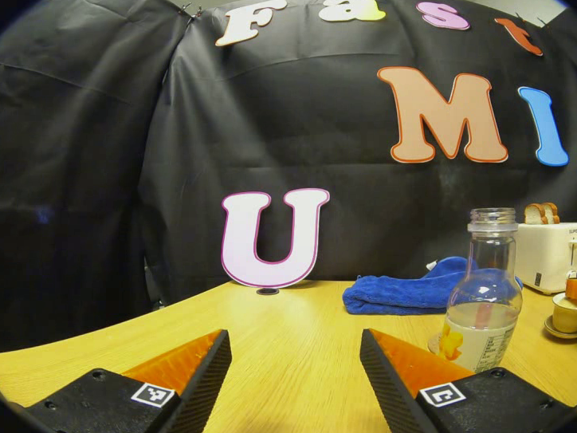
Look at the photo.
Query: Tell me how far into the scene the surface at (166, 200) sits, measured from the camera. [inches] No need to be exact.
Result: I'd estimate 30 in.
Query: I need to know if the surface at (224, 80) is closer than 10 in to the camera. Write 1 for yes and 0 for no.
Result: 0
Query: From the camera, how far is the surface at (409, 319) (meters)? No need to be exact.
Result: It's 0.35 m away.
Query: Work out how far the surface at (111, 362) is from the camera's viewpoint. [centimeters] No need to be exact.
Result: The surface at (111, 362) sits about 21 cm away.
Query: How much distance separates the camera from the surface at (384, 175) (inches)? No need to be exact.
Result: It's roughly 24 in from the lens.
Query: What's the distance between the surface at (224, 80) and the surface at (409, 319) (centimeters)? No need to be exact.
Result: 94 cm or so.
